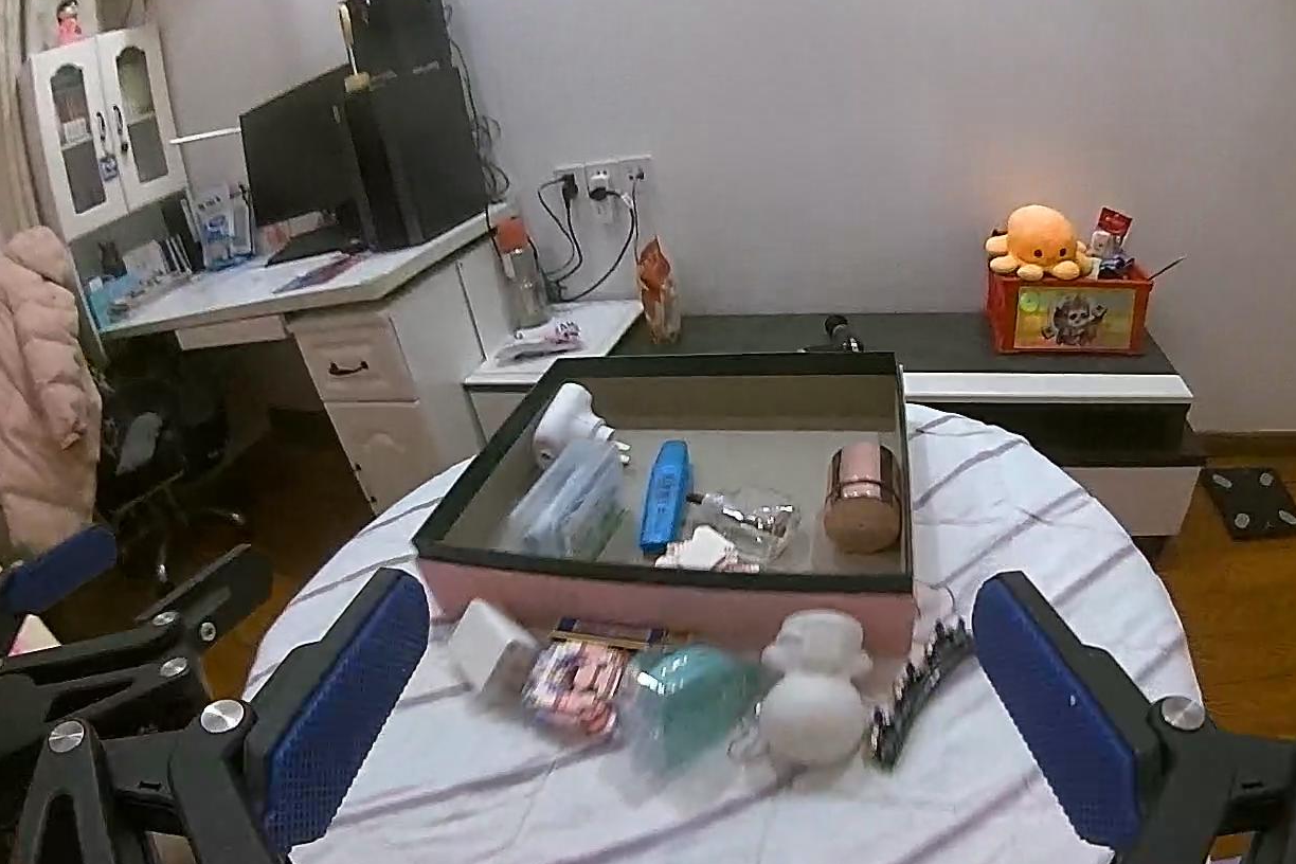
[request] Wider than 2cm? I mean the copper canister. True or false?
[reply] True.
[request] Can you tell me whether the box near (x=758, y=418) or the bottle near (x=523, y=281) is closer to the camera?
[reply] box
[request] Is it the white figurine near (x=811, y=720) or the copper canister that's closer to the camera?
[reply] white figurine
